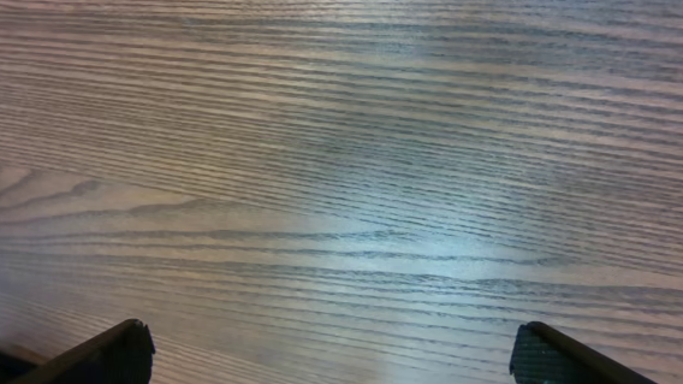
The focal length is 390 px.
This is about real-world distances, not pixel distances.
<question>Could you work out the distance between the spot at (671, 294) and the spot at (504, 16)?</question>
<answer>13.5 cm</answer>
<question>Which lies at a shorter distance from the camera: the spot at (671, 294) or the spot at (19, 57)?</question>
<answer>The spot at (671, 294)</answer>
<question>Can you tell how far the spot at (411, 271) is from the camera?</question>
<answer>19.5 cm</answer>
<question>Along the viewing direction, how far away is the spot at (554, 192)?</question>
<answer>16.0 cm</answer>
